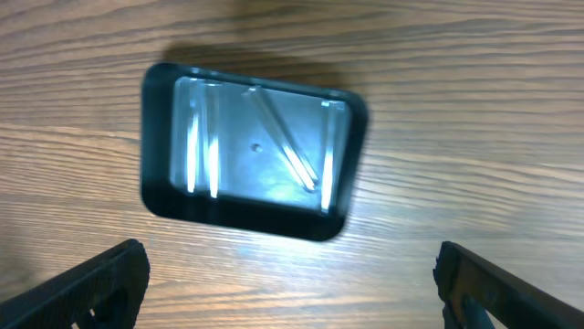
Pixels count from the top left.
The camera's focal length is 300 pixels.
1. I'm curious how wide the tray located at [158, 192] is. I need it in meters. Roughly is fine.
0.14 m
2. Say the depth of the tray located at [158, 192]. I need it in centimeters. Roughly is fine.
28 cm
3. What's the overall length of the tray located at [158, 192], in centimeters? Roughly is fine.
19 cm
